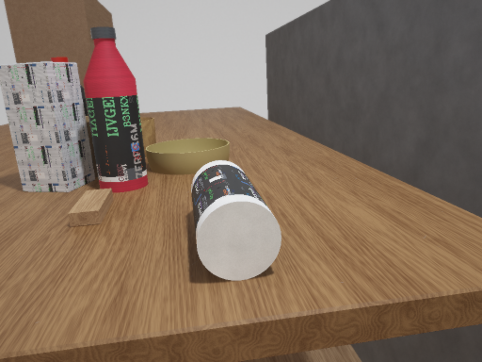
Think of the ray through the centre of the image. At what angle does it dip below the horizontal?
16°.

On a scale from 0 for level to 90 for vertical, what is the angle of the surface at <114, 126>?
90°.

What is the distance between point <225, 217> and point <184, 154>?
32.7 cm.

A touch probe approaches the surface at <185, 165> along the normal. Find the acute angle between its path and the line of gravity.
82°.

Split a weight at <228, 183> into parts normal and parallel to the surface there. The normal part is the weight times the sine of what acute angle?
89°.

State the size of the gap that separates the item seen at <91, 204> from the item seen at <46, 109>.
6.8 cm.

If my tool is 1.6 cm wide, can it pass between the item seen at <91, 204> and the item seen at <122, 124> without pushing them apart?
Yep.

